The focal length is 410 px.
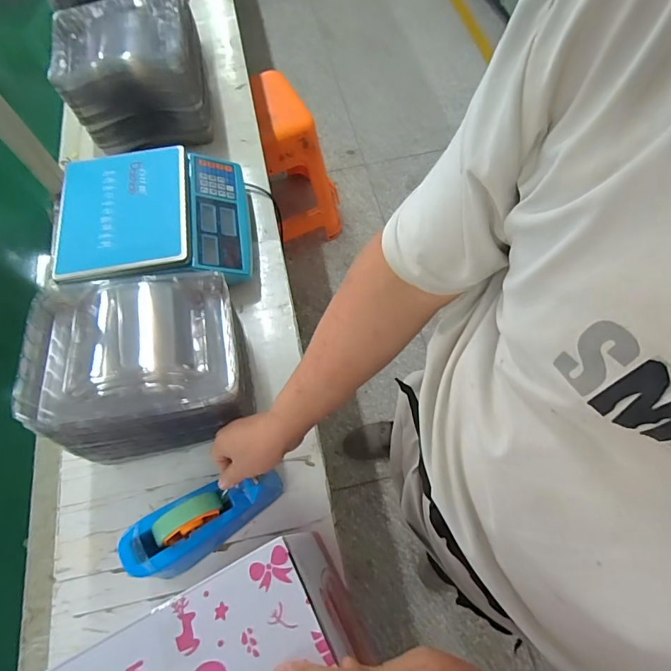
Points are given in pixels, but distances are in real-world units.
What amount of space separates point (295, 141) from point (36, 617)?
3.964 feet

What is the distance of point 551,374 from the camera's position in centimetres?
22.0

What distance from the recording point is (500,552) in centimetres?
28.2

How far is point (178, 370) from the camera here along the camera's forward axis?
0.529m

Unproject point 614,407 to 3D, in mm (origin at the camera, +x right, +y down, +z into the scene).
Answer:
(130, 33, 191)

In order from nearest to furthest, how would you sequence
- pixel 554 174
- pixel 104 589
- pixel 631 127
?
pixel 631 127
pixel 554 174
pixel 104 589

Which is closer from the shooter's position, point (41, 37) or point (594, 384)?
point (594, 384)

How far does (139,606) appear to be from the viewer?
560 mm

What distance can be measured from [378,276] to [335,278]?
1.221 metres

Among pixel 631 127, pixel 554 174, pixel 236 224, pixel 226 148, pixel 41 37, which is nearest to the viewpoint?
pixel 631 127

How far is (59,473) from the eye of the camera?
0.634 metres

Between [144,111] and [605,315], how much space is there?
2.992 ft

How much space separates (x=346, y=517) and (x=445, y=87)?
72.16 inches

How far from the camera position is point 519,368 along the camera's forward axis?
0.842ft

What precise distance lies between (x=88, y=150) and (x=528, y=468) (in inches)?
40.74

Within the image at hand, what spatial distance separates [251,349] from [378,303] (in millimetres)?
379

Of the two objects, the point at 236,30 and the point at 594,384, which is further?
the point at 236,30

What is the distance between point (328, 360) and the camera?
1.380ft

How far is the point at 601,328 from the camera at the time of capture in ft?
0.615

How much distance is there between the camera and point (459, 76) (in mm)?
1877

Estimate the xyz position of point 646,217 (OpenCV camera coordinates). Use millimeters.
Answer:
(120, -45, 160)

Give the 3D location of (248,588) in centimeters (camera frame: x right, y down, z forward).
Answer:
(-6.4, 18.5, 30.1)

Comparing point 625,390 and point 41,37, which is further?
point 41,37
